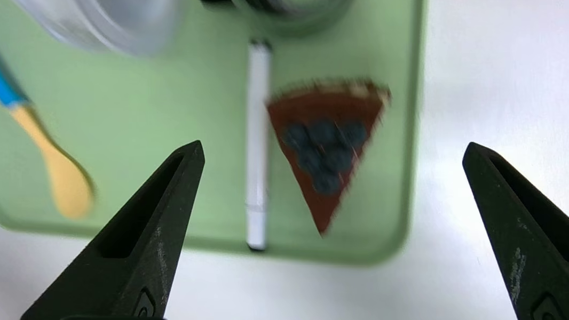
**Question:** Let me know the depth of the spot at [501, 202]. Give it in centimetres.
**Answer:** Depth: 9.8 cm.

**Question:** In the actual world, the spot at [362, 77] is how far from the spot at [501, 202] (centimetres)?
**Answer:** Around 14.6 cm.

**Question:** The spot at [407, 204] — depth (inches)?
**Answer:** I'd estimate 9.5 in.

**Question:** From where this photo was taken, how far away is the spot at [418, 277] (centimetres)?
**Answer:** I'd say 25.0 cm.

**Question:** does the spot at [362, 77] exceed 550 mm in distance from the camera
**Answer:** No

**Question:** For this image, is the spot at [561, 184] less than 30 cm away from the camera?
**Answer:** Yes

